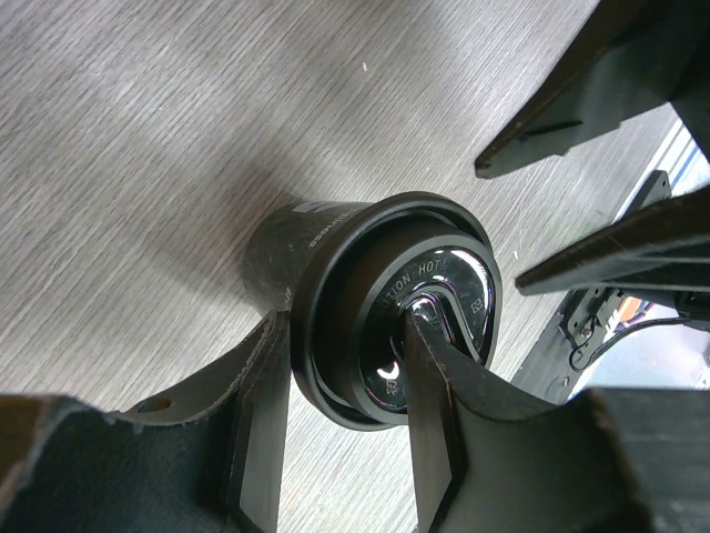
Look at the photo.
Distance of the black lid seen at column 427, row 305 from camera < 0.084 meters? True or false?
false

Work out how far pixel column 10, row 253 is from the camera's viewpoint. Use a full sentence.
Relative to the camera, pixel column 10, row 253 sits at a depth of 0.16 meters.

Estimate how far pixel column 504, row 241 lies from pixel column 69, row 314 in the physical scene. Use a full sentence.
The distance from pixel column 69, row 314 to pixel column 504, row 241 is 0.28 meters.

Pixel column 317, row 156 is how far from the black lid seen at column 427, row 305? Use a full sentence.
The segment joining the black lid seen at column 427, row 305 and pixel column 317, row 156 has a length of 0.11 meters.

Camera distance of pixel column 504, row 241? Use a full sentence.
From the viewpoint of this photo, pixel column 504, row 241 is 0.33 meters away.

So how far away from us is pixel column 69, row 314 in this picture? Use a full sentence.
In this image, the depth of pixel column 69, row 314 is roughly 0.18 meters.

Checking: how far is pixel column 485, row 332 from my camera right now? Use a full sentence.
Looking through the camera, pixel column 485, row 332 is about 0.17 meters away.

